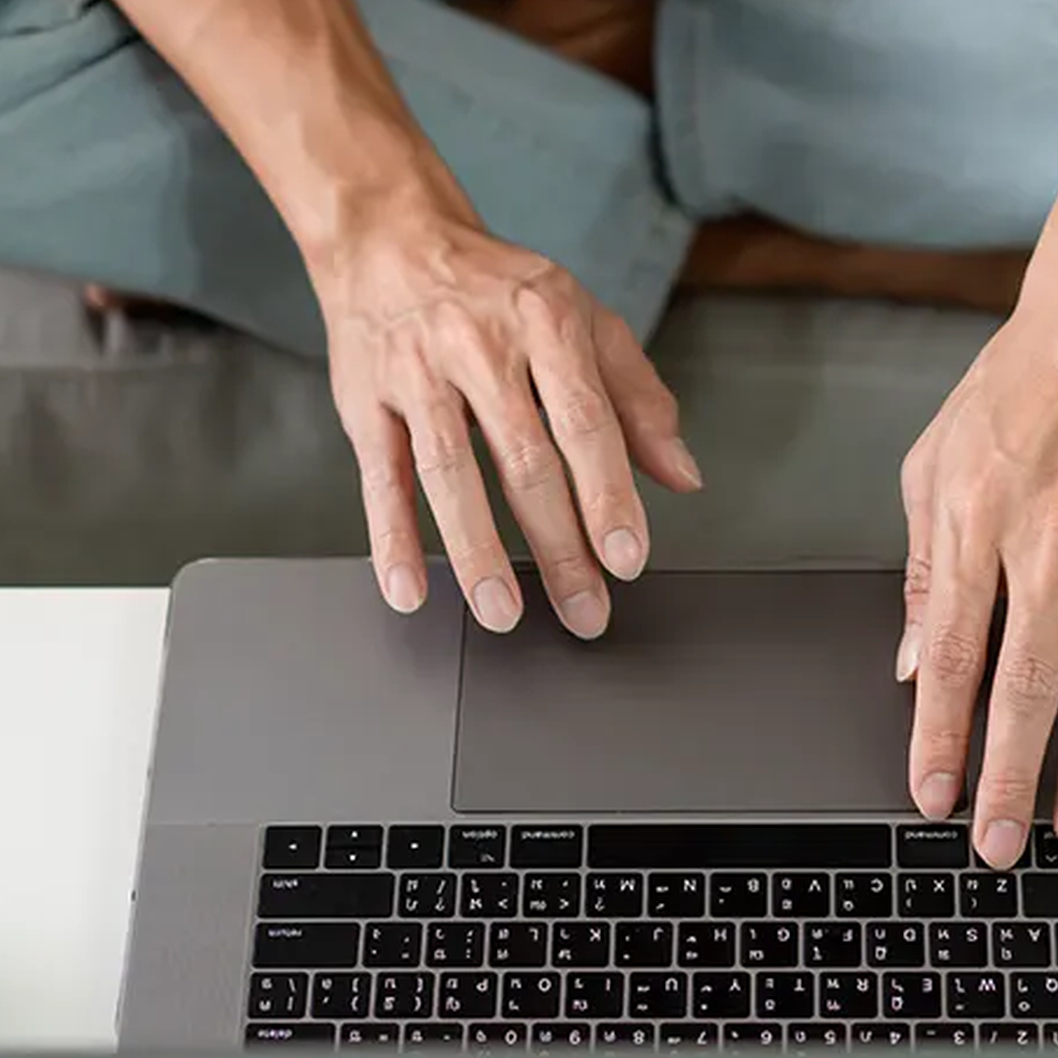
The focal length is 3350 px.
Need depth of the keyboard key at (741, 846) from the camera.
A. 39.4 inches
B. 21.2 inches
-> A
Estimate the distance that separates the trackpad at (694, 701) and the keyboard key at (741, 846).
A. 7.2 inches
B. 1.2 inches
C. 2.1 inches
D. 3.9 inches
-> C
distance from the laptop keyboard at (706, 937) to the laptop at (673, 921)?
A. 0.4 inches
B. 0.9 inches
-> A
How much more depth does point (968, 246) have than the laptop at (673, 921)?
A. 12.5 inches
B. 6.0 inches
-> A
